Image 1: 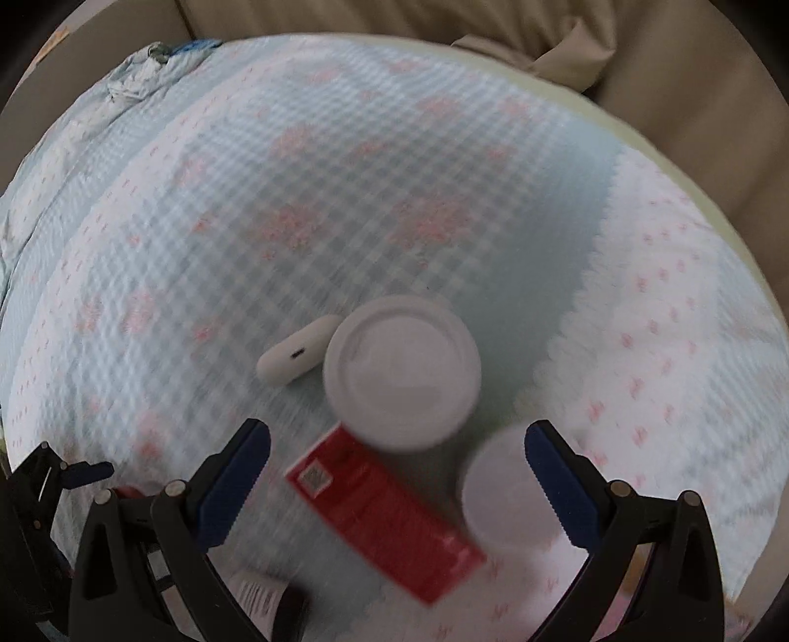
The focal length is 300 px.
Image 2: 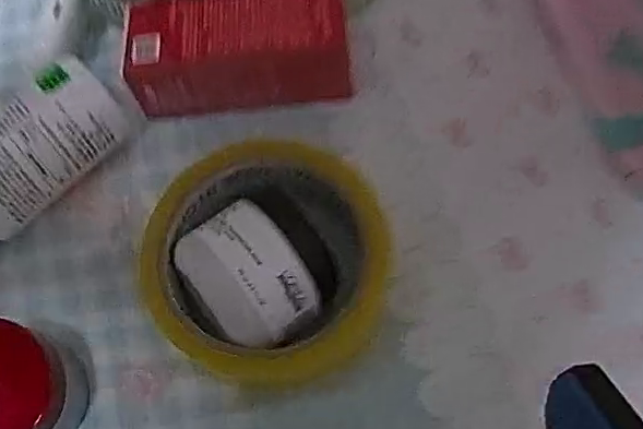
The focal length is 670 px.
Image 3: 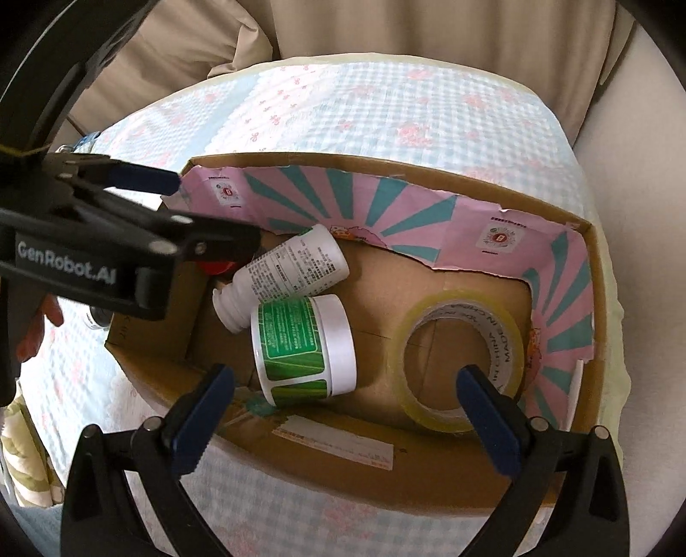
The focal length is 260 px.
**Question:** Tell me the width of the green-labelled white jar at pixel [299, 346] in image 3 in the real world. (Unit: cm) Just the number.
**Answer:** 5.4

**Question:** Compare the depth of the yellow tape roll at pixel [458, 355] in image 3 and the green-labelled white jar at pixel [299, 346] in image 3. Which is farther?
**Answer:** yellow tape roll

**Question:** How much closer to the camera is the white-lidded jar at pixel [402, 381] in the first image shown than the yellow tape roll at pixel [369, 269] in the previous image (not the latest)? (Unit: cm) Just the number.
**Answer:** 11.3

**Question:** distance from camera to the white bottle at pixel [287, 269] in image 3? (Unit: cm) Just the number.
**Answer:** 17.6

